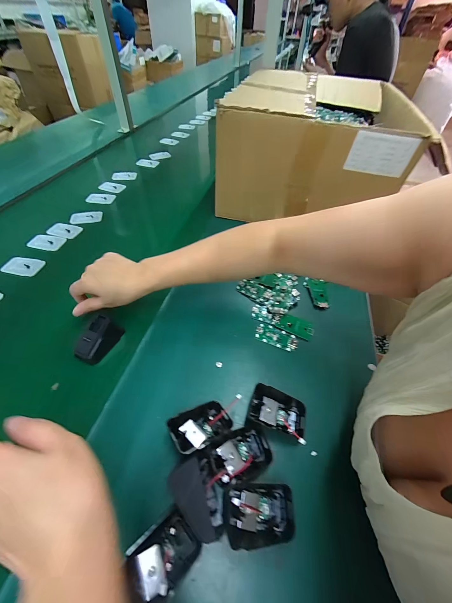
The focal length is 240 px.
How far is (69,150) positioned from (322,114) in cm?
100.6

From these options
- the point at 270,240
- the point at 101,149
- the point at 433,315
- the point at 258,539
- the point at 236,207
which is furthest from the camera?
the point at 101,149

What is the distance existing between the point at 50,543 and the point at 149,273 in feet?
0.83

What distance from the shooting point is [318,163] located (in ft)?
1.48

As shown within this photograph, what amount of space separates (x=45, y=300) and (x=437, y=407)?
58.9 centimetres

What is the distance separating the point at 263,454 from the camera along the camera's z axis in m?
0.27

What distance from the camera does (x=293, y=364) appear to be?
0.40 meters

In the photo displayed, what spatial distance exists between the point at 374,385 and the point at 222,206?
18.42 inches

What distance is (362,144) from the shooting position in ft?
1.31

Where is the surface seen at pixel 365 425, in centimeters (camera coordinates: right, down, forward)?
(11.9, 10.5, 20.4)

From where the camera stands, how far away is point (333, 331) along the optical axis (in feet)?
1.31

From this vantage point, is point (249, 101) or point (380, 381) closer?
point (380, 381)

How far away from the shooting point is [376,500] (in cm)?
18.6

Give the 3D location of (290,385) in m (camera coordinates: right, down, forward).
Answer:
(0.103, 0.135, 0.382)

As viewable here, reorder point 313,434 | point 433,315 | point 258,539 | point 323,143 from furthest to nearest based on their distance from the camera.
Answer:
point 323,143 → point 313,434 → point 258,539 → point 433,315

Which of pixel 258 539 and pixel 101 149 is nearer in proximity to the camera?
pixel 258 539

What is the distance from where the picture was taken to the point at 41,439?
159mm

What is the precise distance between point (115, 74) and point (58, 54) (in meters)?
0.20

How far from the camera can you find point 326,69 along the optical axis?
129.5 centimetres

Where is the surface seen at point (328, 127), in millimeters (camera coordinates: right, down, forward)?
(169, -288, 395)

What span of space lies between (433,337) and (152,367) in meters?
0.31

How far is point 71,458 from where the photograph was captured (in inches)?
5.95
